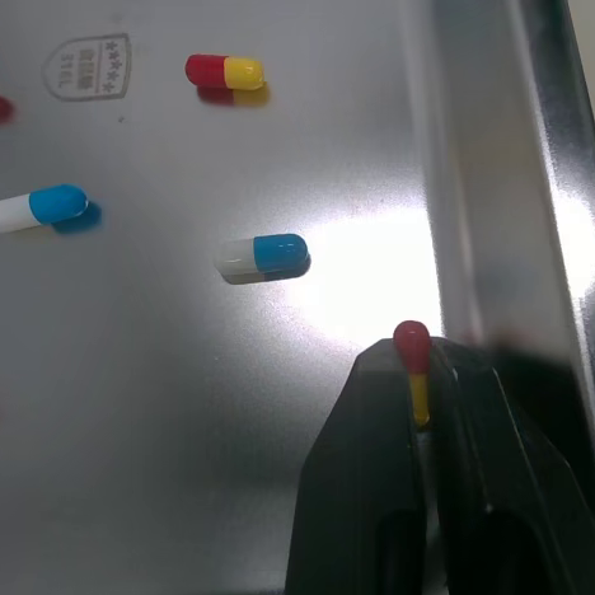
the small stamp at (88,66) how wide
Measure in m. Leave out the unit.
0.023

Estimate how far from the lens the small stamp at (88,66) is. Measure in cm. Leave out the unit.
13.0

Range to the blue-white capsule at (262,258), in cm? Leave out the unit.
10.7

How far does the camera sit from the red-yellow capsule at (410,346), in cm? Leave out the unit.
9.9

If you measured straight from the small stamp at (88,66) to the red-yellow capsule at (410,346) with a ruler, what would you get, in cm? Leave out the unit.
11.3

